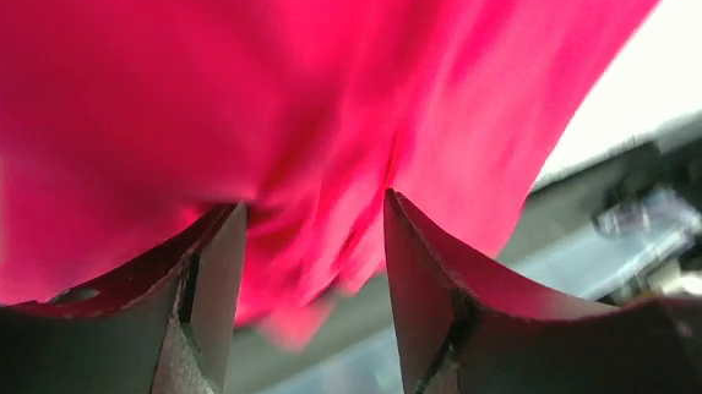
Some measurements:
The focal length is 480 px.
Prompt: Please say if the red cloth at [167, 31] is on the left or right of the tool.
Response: left

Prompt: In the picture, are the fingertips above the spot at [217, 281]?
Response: yes

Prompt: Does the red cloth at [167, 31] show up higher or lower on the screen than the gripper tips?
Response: higher

